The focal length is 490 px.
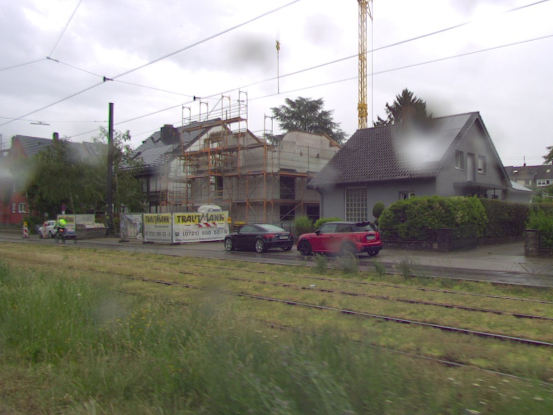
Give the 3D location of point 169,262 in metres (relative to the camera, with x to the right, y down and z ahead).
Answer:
(-3.87, 1.96, 18.75)

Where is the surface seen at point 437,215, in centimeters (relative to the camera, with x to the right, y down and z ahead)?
(724, 33, 2133)

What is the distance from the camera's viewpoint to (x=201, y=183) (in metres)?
43.8

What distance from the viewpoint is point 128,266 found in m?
17.4

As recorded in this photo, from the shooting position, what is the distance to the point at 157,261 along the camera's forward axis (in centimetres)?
1922

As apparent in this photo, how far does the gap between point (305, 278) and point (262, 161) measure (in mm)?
26056

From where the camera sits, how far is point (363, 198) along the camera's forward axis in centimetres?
3027

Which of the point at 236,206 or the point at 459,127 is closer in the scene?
the point at 459,127

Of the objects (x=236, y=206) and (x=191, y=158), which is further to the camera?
(x=191, y=158)

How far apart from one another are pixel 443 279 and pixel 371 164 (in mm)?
20602

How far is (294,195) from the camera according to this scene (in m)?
46.0

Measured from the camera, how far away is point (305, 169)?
1590 inches

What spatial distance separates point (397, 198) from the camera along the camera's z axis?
92.4 ft

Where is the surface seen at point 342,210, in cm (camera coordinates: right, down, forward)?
(432, 21, 3131)

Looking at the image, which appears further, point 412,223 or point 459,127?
point 459,127

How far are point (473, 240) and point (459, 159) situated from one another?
25.8 ft

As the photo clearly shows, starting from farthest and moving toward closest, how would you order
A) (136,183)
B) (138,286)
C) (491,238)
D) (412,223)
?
(136,183)
(491,238)
(412,223)
(138,286)

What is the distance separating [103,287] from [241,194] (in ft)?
92.9

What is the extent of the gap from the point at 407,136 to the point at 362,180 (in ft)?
13.1

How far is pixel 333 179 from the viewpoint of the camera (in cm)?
3150

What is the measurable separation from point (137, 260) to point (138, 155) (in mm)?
37762

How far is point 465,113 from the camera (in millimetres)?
29523

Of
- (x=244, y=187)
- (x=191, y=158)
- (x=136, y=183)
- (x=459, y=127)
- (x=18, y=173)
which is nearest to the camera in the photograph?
(x=459, y=127)
